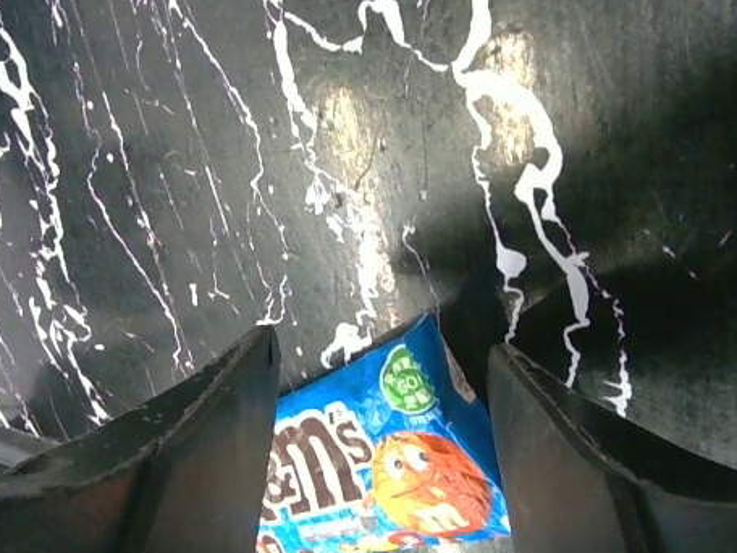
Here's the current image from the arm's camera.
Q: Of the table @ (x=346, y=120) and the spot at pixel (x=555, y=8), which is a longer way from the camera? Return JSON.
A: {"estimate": "table @ (x=346, y=120)"}
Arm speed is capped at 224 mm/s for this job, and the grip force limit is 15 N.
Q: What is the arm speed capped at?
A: 224 mm/s
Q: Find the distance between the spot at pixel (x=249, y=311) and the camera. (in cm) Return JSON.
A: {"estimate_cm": 19.7}
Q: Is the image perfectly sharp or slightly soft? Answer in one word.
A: Soft
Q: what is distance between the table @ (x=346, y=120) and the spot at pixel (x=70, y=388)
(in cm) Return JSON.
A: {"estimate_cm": 21.6}
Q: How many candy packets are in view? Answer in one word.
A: One
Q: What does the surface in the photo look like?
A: Black with white marbled veins
